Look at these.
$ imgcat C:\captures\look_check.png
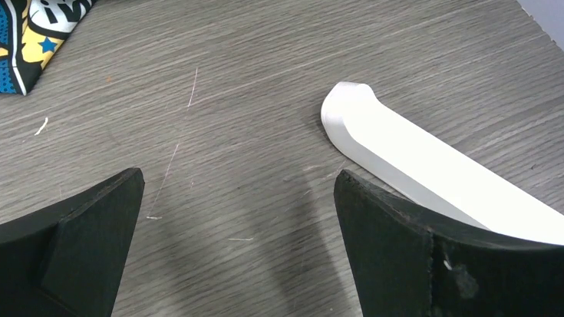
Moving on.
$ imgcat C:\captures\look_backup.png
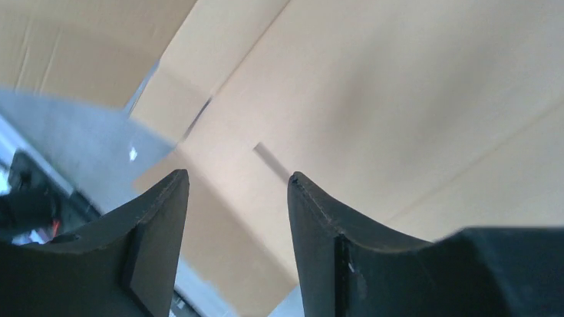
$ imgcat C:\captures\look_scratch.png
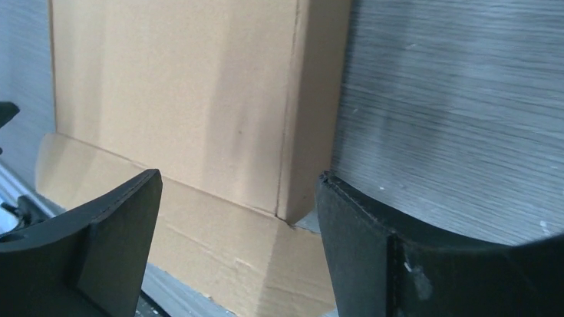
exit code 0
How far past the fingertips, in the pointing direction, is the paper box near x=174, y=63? Around 9.2 cm
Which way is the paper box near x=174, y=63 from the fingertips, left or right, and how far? Left by 4.0 cm
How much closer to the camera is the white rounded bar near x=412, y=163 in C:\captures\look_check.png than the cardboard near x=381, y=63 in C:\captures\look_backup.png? 8.5 cm
